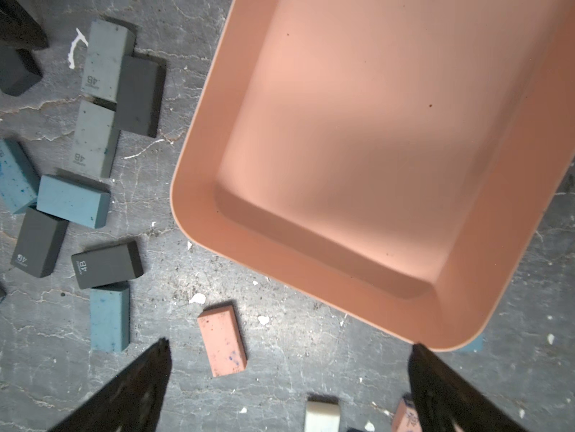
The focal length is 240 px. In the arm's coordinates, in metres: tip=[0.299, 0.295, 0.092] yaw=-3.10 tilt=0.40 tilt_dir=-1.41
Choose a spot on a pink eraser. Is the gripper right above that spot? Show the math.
Pink eraser: at (222, 345)
Spot straight below the gripper: (300, 282)
Error right in the image ≈ -0.056 m
Error up in the image ≈ -0.043 m
Image right, in the arm's axes = (cos(yaw), sin(yaw)) = (cos(-3.10), sin(-3.10)) = (-0.999, -0.042)
Image up, in the arm's axes = (-sin(yaw), cos(yaw)) = (0.042, -0.999)
Move = error right × image right + error up × image up = -0.056 × (-0.999, -0.042) + (-0.043) × (0.042, -0.999) = (0.054, 0.045) m
Target = tip + move = (0.299, 0.295) + (0.054, 0.045) = (0.353, 0.340) m
Length of the move = √(0.054² + 0.045²) = 0.070 m
Lined up (within 0.02 m)? 0.070 ≥ 0.02, so no
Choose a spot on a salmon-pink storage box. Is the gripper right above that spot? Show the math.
Salmon-pink storage box: at (371, 149)
Spot straight below the gripper: (300, 282)
Error right in the image ≈ 0.048 m
Error up in the image ≈ 0.088 m
Image right, in the arm's axes = (cos(yaw), sin(yaw)) = (cos(-3.10), sin(-3.10)) = (-0.999, -0.042)
Image up, in the arm's axes = (-sin(yaw), cos(yaw)) = (0.042, -0.999)
Move = error right × image right + error up × image up = 0.048 × (-0.999, -0.042) + 0.088 × (0.042, -0.999) = (-0.044, -0.090) m
Target = tip + move = (0.299, 0.295) + (-0.044, -0.090) = (0.255, 0.205) m
Length of the move = √((-0.044)² + (-0.090)²) = 0.100 m
Lined up (within 0.02 m)? 0.100 ≥ 0.02, so no
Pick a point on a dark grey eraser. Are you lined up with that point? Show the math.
Dark grey eraser: at (12, 73)
Spot straight below the gripper: (300, 282)
Error right in the image ≈ -0.193 m
Error up in the image ≈ 0.134 m
Image right, in the arm's axes = (cos(yaw), sin(yaw)) = (cos(-3.10), sin(-3.10)) = (-0.999, -0.042)
Image up, in the arm's axes = (-sin(yaw), cos(yaw)) = (0.042, -0.999)
Move = error right × image right + error up × image up = -0.193 × (-0.999, -0.042) + 0.134 × (0.042, -0.999) = (0.198, -0.126) m
Target = tip + move = (0.299, 0.295) + (0.198, -0.126) = (0.497, 0.169) m
Length of the move = √(0.198² + (-0.126)²) = 0.235 m
Lined up (within 0.02 m)? 0.235 ≥ 0.02, so no
